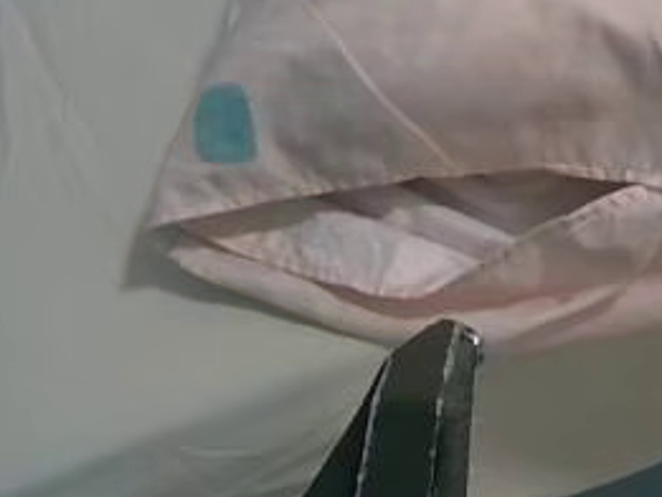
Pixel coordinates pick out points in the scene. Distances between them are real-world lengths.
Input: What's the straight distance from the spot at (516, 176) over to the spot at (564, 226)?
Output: 5.6 cm.
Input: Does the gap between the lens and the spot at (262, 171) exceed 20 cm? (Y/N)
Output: Y.
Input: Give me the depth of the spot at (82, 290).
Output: 61.4 cm.
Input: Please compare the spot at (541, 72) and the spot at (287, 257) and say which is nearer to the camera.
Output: The spot at (541, 72).
